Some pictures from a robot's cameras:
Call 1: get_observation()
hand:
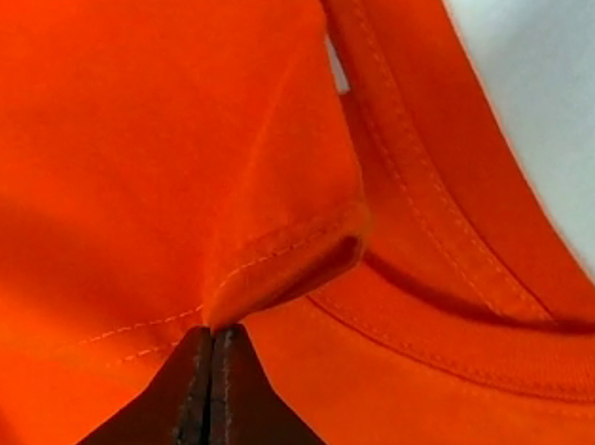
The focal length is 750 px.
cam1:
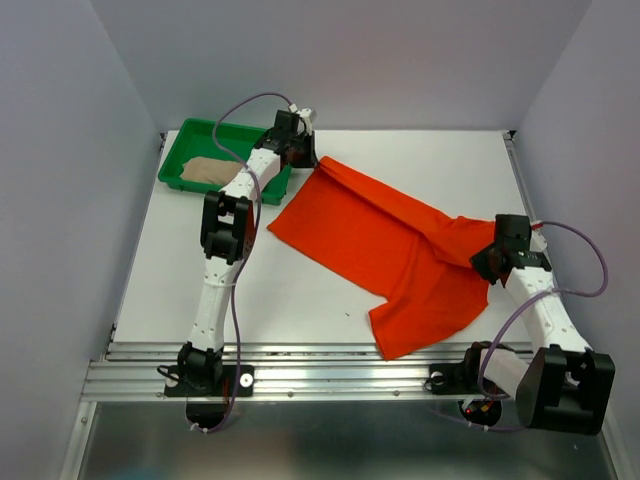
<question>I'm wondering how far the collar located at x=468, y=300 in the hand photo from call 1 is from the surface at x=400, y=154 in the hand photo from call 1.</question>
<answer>4.5 cm</answer>
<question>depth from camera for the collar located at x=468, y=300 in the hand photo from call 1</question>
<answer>20.8 cm</answer>
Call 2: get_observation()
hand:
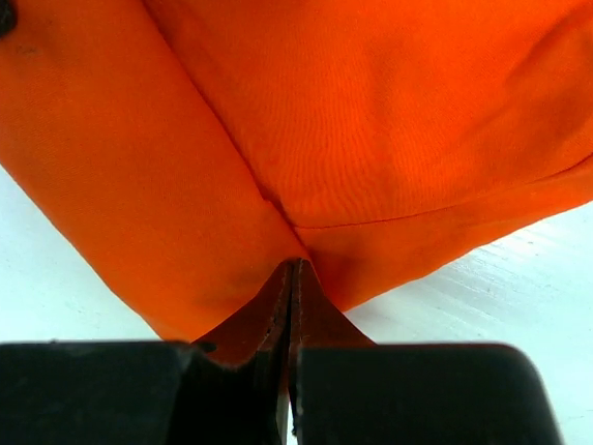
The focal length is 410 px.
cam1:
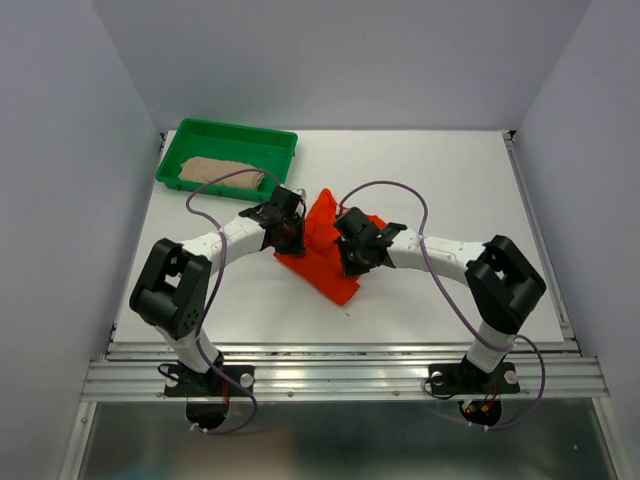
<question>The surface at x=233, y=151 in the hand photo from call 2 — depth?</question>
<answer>14.7 cm</answer>
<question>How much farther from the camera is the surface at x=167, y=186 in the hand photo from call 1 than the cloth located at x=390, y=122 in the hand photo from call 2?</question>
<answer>8.0 cm</answer>
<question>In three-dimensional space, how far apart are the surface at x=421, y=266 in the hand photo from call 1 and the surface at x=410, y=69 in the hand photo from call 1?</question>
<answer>5.3 cm</answer>
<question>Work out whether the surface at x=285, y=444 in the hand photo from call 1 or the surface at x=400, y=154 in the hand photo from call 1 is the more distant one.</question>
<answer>the surface at x=400, y=154 in the hand photo from call 1</answer>
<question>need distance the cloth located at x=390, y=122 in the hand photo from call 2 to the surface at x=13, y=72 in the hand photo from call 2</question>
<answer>12.2 cm</answer>
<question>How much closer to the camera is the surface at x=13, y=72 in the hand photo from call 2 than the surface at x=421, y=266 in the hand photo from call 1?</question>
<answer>7.7 cm</answer>
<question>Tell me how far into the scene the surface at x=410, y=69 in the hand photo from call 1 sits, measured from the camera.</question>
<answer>19.1 cm</answer>
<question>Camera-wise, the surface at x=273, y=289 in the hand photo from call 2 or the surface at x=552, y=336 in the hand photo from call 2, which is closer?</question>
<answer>the surface at x=273, y=289 in the hand photo from call 2</answer>
